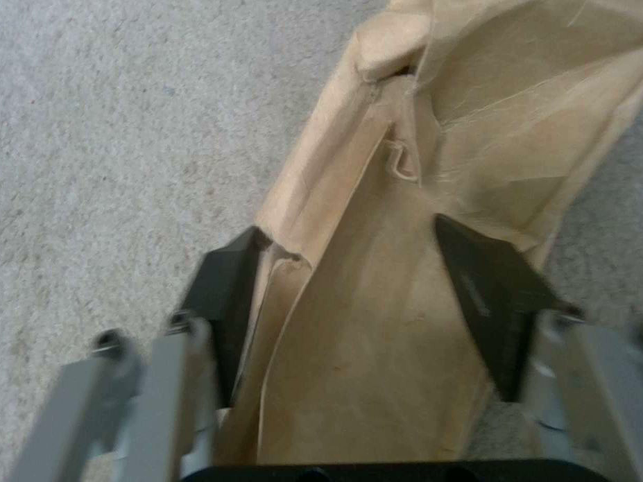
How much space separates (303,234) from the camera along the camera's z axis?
0.426 feet

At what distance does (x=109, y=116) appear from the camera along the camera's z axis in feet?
0.59

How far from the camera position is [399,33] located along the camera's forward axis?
0.12 meters

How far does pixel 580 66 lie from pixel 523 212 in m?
0.04

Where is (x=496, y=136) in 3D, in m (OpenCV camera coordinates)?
(0.071, -0.031, 0.136)

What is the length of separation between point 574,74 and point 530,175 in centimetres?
3.2

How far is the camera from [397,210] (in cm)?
14.3

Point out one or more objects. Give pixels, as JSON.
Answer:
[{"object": "brown paper bag", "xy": [374, 293]}]

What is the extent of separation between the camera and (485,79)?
0.13 meters

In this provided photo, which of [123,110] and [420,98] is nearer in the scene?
[420,98]

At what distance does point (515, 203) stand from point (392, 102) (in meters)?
0.06

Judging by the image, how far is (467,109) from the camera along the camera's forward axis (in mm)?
139

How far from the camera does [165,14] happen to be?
0.19 metres

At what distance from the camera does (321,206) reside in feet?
0.44

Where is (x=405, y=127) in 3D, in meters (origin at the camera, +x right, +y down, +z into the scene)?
(0.034, -0.034, 0.136)

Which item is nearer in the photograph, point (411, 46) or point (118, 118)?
point (411, 46)

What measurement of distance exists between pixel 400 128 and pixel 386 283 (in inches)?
1.86
